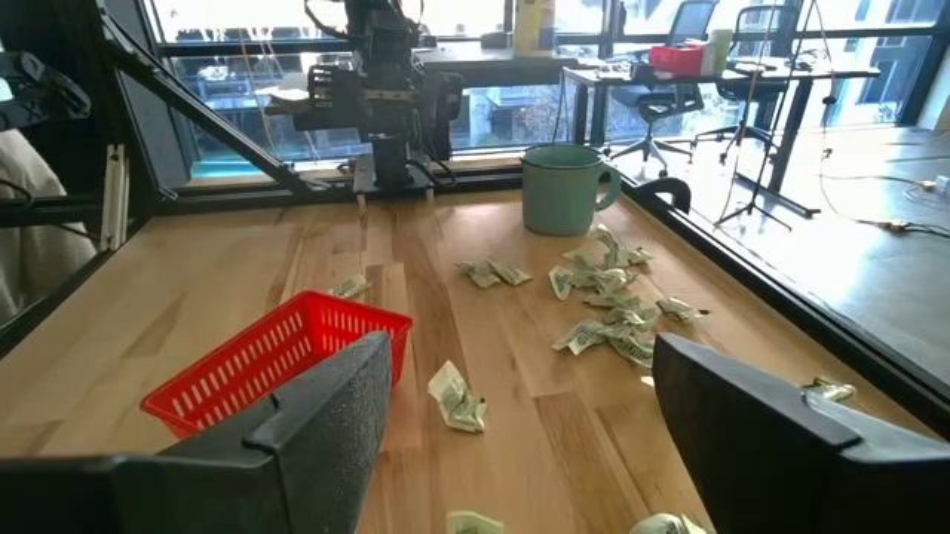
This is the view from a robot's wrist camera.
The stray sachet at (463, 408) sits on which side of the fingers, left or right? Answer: left
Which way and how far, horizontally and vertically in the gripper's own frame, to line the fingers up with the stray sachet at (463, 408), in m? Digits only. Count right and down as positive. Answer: -0.025, 0.178
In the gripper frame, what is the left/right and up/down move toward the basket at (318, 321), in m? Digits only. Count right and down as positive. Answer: -0.152, 0.133
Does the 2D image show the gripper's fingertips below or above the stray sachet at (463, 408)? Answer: above
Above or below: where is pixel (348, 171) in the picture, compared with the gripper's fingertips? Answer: above
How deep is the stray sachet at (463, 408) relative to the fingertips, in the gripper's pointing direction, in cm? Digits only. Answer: 21.9
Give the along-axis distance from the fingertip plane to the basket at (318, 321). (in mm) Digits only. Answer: 279
